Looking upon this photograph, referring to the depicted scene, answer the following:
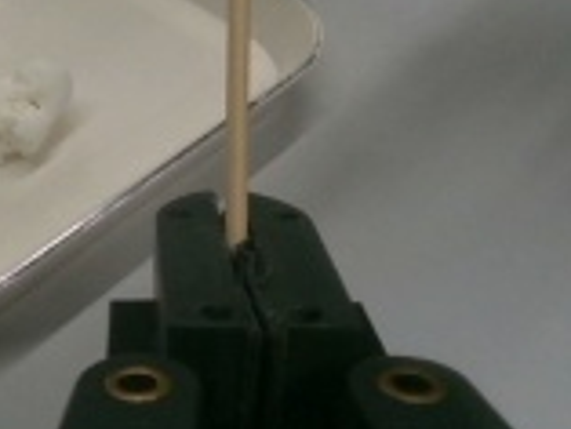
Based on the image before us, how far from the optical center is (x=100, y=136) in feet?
0.628

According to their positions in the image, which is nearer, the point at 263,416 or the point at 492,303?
the point at 263,416

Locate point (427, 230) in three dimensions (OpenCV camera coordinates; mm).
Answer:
(33, 4, 197)

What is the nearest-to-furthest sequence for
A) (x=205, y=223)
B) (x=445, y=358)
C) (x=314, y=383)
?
1. (x=314, y=383)
2. (x=205, y=223)
3. (x=445, y=358)

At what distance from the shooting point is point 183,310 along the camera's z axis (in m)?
0.080

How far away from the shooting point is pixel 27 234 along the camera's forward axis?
6.58 inches

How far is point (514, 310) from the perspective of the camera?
18.6 centimetres

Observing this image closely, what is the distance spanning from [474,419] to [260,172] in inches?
5.25

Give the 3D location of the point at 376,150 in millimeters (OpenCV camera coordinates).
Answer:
(22, -17, 213)

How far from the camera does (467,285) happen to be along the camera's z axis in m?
0.188

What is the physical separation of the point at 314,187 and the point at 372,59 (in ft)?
0.194

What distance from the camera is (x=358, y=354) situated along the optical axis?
0.263 feet

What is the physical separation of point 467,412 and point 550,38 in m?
0.218

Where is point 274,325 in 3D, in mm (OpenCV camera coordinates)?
(-1, 11, 79)

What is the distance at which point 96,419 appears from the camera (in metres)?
0.065

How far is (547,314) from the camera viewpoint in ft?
0.615

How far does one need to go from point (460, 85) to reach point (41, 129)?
0.124m

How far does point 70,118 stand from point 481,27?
5.43 inches

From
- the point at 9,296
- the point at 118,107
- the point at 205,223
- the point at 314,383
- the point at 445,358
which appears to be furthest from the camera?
the point at 118,107

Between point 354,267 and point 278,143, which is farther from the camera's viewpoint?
point 278,143

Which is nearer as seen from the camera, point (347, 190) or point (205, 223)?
point (205, 223)

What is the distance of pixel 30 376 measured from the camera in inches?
5.80
